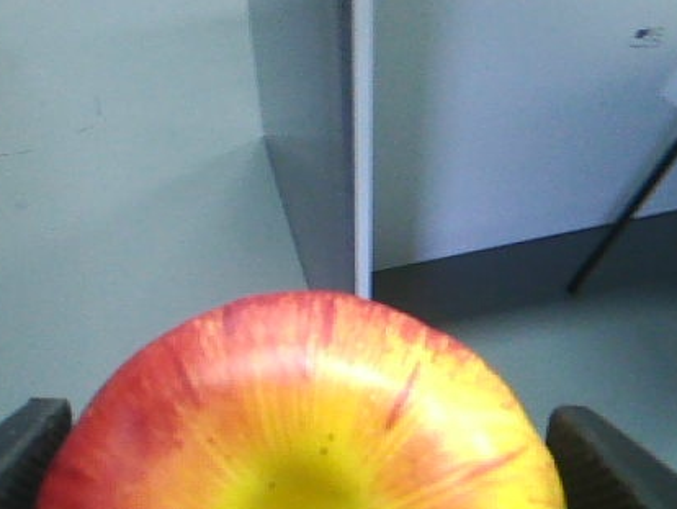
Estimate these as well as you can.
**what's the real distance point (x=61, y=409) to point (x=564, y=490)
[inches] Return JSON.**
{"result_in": 2.8}

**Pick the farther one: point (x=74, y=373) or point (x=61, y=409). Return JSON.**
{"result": "point (x=74, y=373)"}

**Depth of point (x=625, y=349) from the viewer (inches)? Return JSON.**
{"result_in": 58.9}

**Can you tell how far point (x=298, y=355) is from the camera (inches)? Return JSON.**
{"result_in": 4.1}

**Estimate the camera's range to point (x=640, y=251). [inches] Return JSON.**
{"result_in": 64.8}

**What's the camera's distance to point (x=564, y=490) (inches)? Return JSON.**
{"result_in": 4.3}

